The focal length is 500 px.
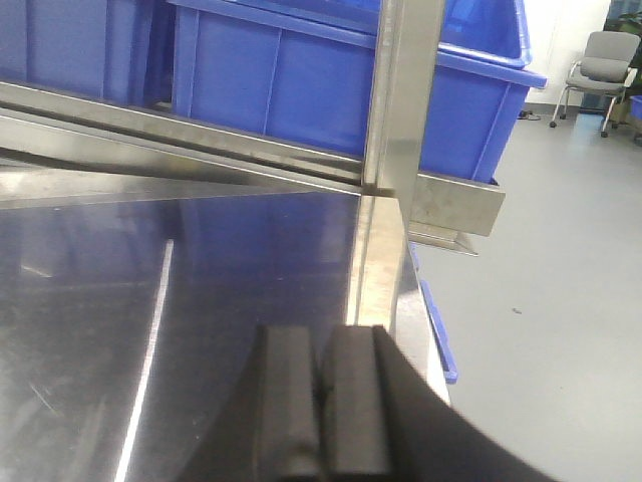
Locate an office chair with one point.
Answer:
[597, 71]

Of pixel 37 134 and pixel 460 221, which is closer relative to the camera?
pixel 37 134

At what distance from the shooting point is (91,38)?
61.8cm

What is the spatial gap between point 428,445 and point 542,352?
5.864 feet

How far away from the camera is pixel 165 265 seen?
0.418 meters

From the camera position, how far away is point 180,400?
28.6cm

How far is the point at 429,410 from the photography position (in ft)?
0.271

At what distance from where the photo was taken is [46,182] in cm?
55.9

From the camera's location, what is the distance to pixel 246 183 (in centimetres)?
62.2

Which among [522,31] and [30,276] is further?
[522,31]

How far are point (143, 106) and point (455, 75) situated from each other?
411 mm

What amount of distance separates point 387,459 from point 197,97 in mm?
631

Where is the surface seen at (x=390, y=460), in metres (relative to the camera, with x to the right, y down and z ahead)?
(0.011, 0.037, 0.079)

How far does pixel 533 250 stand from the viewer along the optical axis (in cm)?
233.8

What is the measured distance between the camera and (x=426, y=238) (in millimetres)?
692

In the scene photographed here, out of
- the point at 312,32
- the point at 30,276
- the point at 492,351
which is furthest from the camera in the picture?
the point at 492,351

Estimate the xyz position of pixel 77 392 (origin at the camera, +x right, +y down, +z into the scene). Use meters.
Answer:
(-0.138, 0.095, 0.285)

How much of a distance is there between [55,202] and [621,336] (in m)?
1.899
